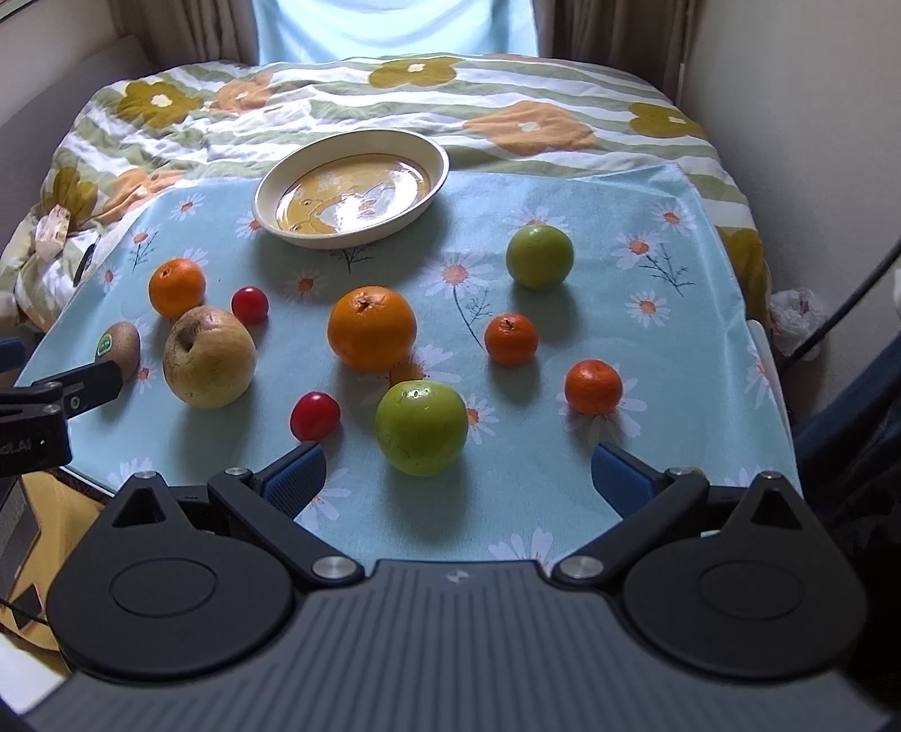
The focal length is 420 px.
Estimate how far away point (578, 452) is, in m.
0.252
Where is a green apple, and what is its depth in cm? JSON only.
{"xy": [420, 418], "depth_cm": 22.1}
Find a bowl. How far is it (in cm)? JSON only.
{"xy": [324, 204], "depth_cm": 39.4}
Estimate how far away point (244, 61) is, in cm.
128.3
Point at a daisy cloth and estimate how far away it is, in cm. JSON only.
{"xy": [649, 300], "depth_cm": 32.0}
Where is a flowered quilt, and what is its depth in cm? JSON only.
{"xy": [183, 125], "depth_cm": 94.3}
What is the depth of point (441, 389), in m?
0.232
